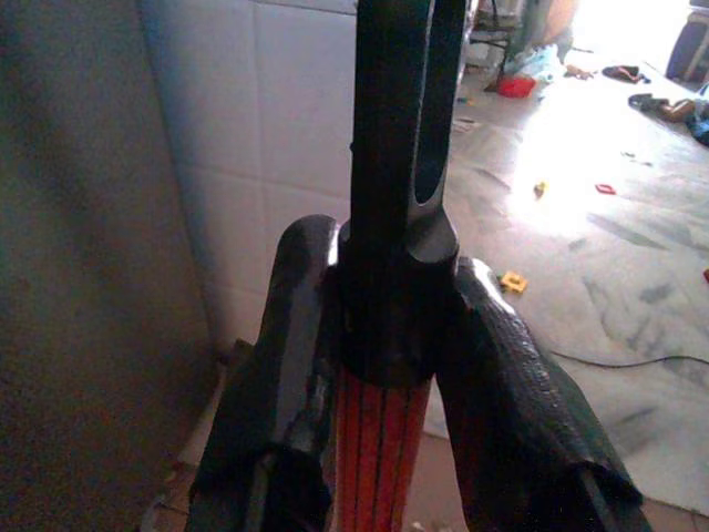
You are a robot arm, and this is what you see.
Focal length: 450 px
The spot at pixel (85, 328) is how far from the camera in centimetres? No need to be exact. Answer in a sentence.
The depth is 51 centimetres.

What's the depth of the spot at pixel (628, 426) in this frame in centimetres? No need to be exact. Tell me briefly.
97 centimetres.

How far would I have to move to get from the spot at pixel (237, 283) to the spot at pixel (53, 72) in a straight line in centimetres? No need to be exact. Tell me briefly.
About 48 centimetres.

The spot at pixel (99, 394) — depth in centimetres? No need to be exact. Tell me briefly.
Roughly 55 centimetres from the viewpoint.

what is the distance from camera to the spot at pixel (101, 198) minus the distance to the spot at pixel (53, 72)
Use centimetres. No need to be exact. Tell me briefly.
About 9 centimetres further away.

Tell me the distance from the viewpoint to the spot at pixel (237, 283). Use centimetres. No need to be exact. Tell me briefly.
83 centimetres or so.

Camera-to-spot at pixel (101, 181) range in centimetres? No need to be exact. Tell me briefly.
Roughly 49 centimetres from the viewpoint.

